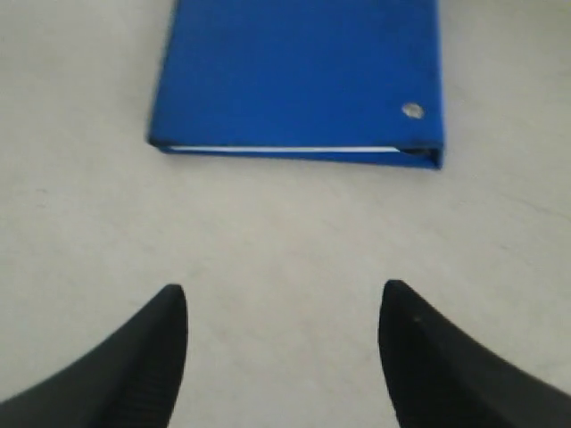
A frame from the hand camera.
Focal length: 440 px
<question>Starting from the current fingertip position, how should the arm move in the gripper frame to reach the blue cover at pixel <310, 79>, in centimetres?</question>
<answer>The move is 1.3 cm right, 5.1 cm up and 12.8 cm forward.</answer>
